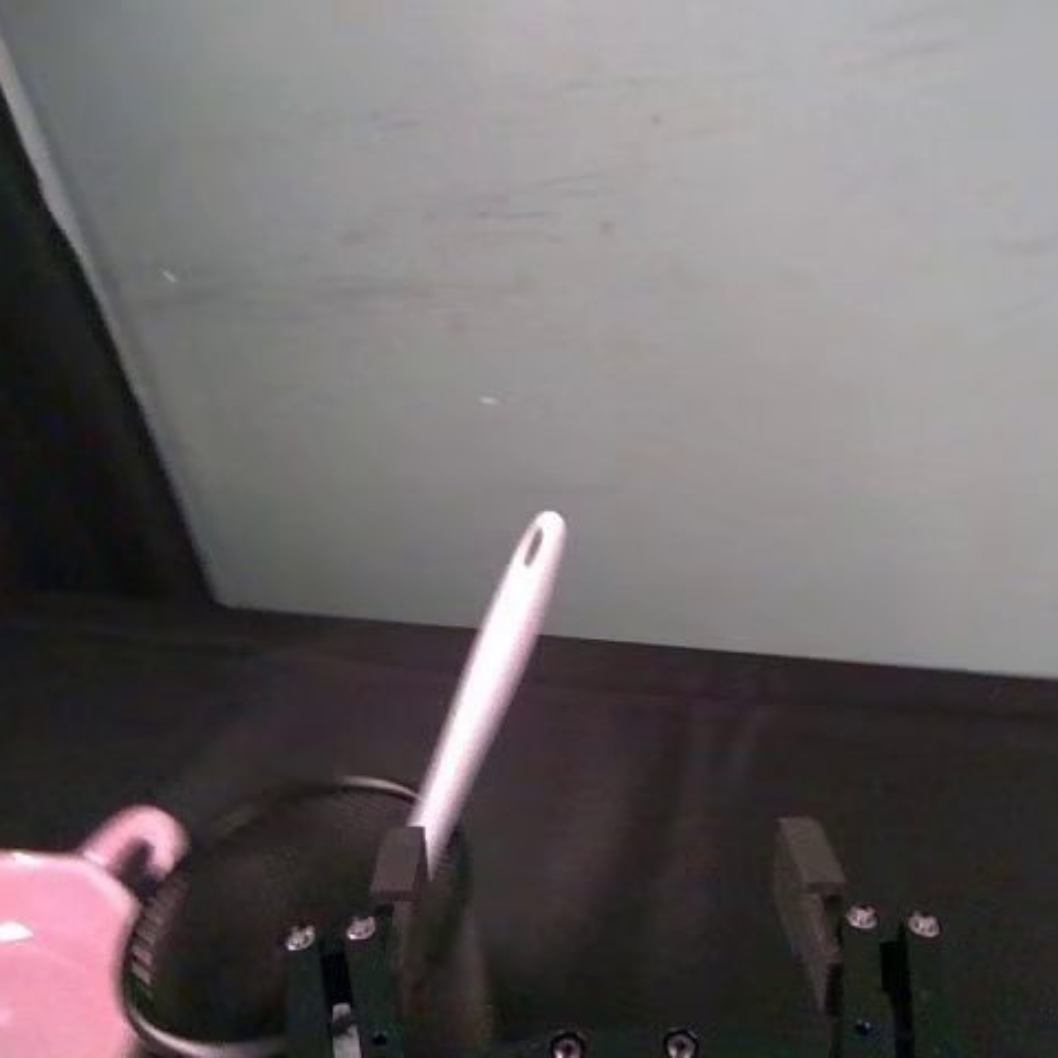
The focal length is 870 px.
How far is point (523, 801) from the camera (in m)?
0.387
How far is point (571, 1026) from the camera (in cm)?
29.4
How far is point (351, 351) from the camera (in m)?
0.821
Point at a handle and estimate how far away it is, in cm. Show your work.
Pixel: (512, 622)
Edge pixels: (461, 677), (509, 698)
Apparent size = √((509 - 461)² + (698 - 677)²) = 52 px
Physical size ≈ 1.4 cm
Distance from the camera = focal length × physical size / apparent size = 870 × 1.4 / 52 = 23.4 cm
